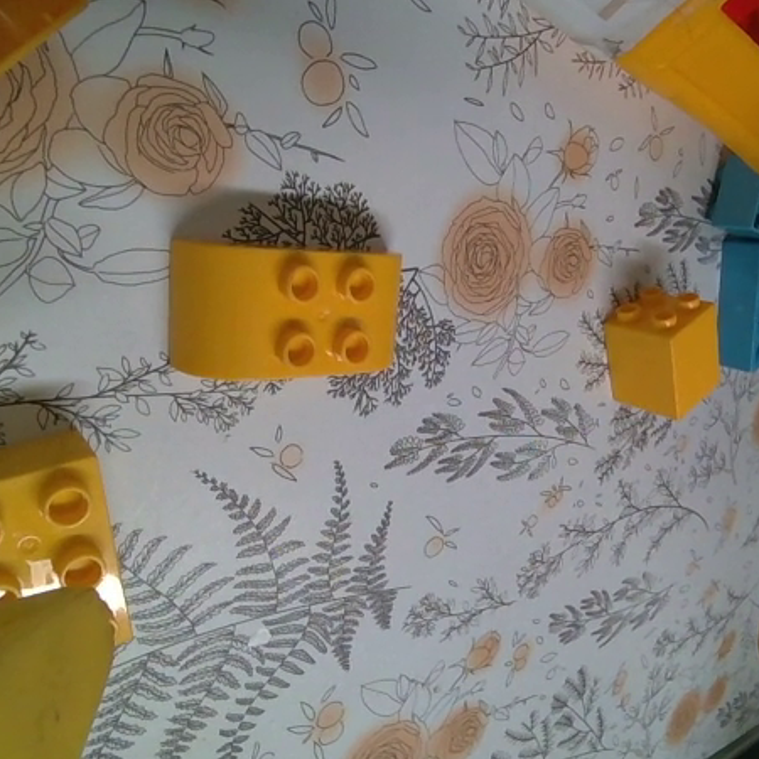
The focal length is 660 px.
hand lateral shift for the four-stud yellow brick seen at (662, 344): 0.089 meters right
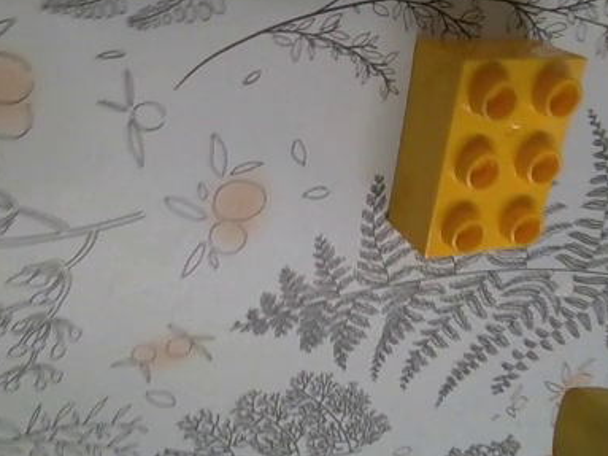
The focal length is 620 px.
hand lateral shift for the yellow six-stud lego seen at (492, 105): 0.049 meters right
